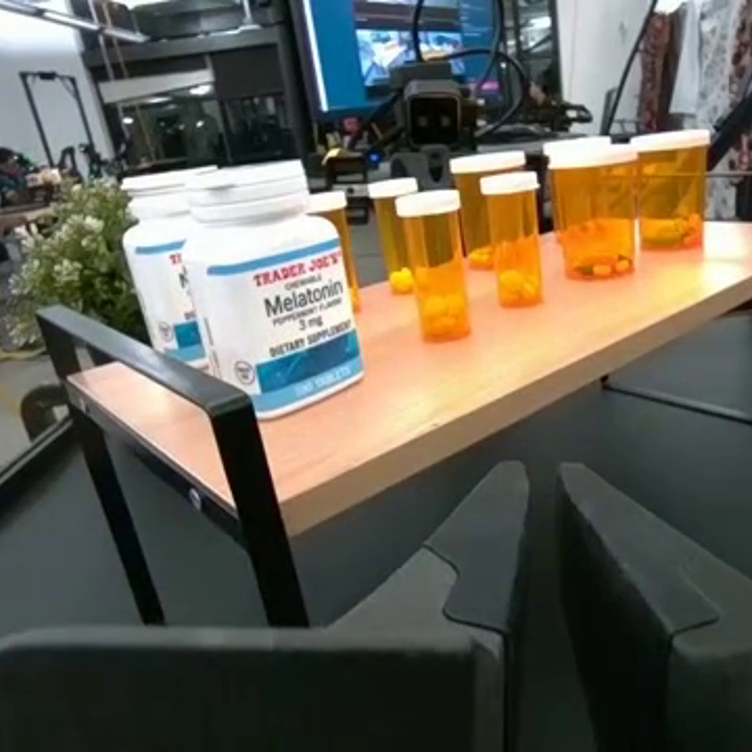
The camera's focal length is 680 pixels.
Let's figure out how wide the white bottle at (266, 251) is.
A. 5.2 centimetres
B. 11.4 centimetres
A
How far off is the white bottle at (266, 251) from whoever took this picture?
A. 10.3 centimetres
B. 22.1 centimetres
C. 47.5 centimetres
B
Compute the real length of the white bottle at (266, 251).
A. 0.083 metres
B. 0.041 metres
A
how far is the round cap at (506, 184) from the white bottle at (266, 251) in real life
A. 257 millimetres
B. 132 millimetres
B
